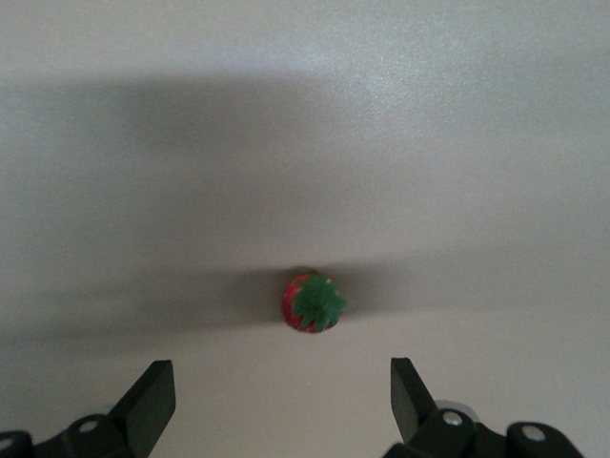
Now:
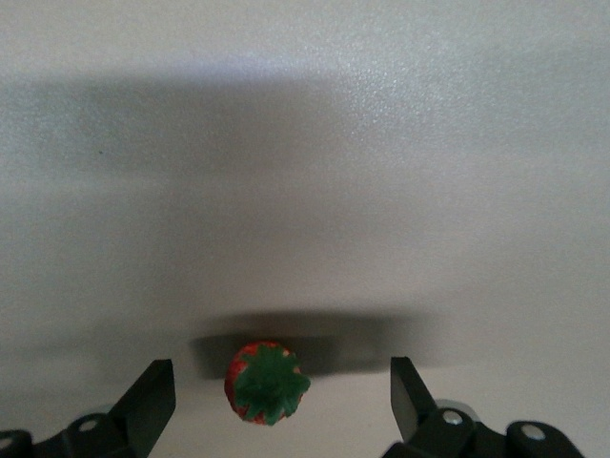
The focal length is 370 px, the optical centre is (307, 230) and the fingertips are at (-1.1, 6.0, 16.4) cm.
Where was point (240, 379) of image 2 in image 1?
[296, 297]
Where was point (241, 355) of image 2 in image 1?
[294, 282]
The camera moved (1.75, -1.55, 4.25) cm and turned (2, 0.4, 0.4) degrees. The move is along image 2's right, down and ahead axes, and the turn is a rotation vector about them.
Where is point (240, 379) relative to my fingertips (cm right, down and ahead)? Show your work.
Same point in image 1: (296, 297)
Lens distortion: small
Corrected for the turn = (296, 297) rotated by (-2, -0.4, -0.4) degrees = (294, 311)
Parallax in y = 311 - 379 = -68 px
Pixels from centre = 311 - 230 = 81 px
Depth = (focal length * move down - pixels from centre * move ahead) / parallax = (370 * (-1.55) - 81 * 4.25) / (-68) = (-573.5 - 344.25) / (-68) = -917.75 / (-68) = 13.5 cm
Right of the camera = (x - centre x) * depth / focal length = (240 - 307) * 13.5 / 370 = -2.4 cm
Down from the camera = (y - centre y) * depth / focal length = (379 - 230) * 13.5 / 370 = 5.4 cm
Offset = (right, down, depth) - fingertips = (-2.4, 5.4, 13.5) - (-1.1, 6.0, 16.4) = (-1.3, -0.6, -2.9) cm
Would closing now pinch that exact spot? maybe
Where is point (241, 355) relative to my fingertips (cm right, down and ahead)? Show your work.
Same point in image 1: (294, 282)
Lens distortion: small
Corrected for the turn = (294, 282) rotated by (-2, -0.4, -0.4) degrees = (292, 295)
Parallax in y = 295 - 355 = -60 px
Pixels from centre = 295 - 230 = 65 px
Depth = (focal length * move down - pixels from centre * move ahead) / parallax = (370 * (-1.55) - 65 * 4.25) / (-60) = (-573.5 - 276.25) / (-60) = -849.75 / (-60) = 14.2 cm
Right of the camera = (x - centre x) * depth / focal length = (241 - 307) * 14.2 / 370 = -2.5 cm
Down from the camera = (y - centre y) * depth / focal length = (355 - 230) * 14.2 / 370 = 4.8 cm
Offset = (right, down, depth) - fingertips = (-2.5, 4.8, 14.2) - (-1.1, 6.0, 16.4) = (-1.4, -1.2, -2.2) cm
Would closing now pinch that exact spot? maybe
